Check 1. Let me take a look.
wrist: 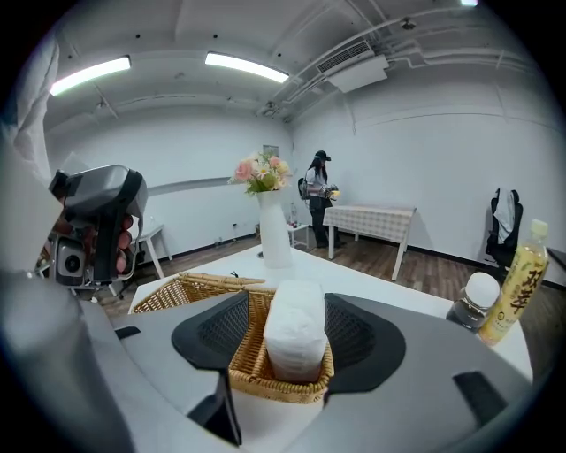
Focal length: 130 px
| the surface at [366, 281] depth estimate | 0.29 m |
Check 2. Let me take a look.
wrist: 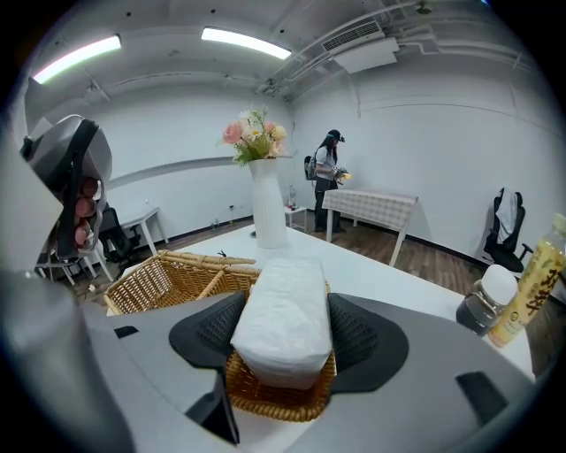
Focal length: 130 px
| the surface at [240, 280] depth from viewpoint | 0.16 m |
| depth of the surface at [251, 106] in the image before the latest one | 2.31 m |
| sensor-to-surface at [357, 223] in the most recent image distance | 2.33 m |
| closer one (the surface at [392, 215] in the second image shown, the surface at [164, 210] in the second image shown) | The surface at [392, 215] in the second image shown |
